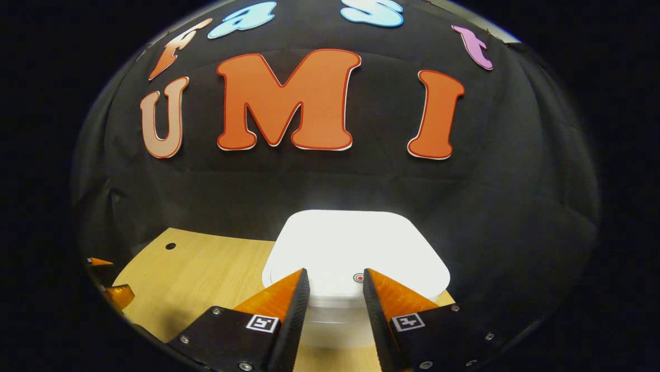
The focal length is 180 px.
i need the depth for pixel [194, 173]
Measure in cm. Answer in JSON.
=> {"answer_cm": 42.5}
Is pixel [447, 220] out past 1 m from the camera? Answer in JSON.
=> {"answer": false}
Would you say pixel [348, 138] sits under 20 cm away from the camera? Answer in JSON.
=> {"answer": false}
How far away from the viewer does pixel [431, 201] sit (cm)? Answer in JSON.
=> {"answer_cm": 51.8}
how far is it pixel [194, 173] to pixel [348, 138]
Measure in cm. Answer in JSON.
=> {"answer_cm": 45.1}
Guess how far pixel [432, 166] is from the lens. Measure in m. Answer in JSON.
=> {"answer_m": 0.458}
